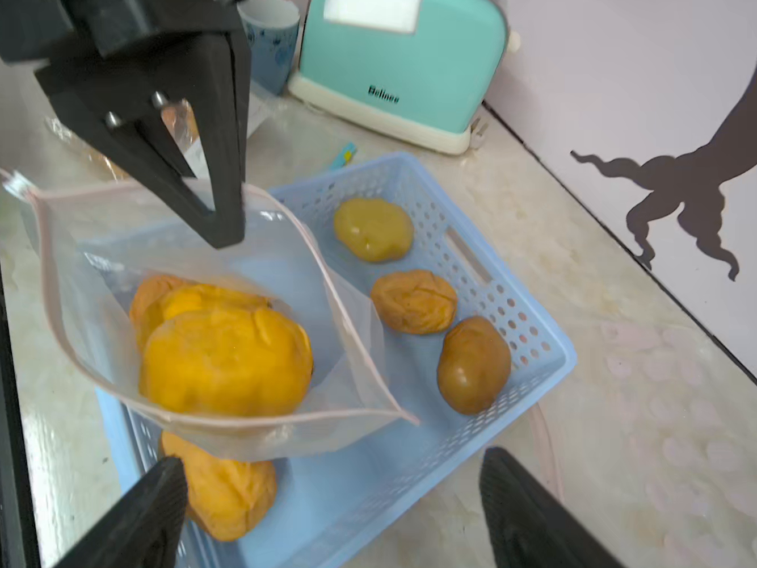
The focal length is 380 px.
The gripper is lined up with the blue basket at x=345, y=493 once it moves 0.3 inches to the right and 8.0 inches down.
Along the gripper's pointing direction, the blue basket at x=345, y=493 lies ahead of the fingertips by 5.1 inches.
